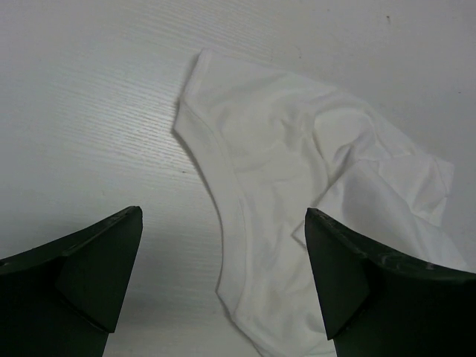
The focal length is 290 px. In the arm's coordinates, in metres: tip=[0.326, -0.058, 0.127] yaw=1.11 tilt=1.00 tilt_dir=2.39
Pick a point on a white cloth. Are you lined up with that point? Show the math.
White cloth: pixel (283, 144)
Spot straight below the gripper: (175, 206)
Error right in the image ≈ 0.101 m
Error up in the image ≈ 0.059 m
Image right, in the arm's axes = (cos(yaw), sin(yaw)) = (cos(1.11), sin(1.11)) = (0.445, 0.896)
Image up, in the arm's axes = (-sin(yaw), cos(yaw)) = (-0.896, 0.445)
Move = error right · image right + error up · image up = 0.101 · (0.445, 0.896) + 0.059 · (-0.896, 0.445) = (-0.008, 0.117) m
Target = tip + move = (0.326, -0.058) + (-0.008, 0.117) = (0.318, 0.059) m
Length of the move = √((-0.008)² + 0.117²) = 0.117 m
Lined up (within 0.02 m)? 0.117 ≥ 0.02, so no
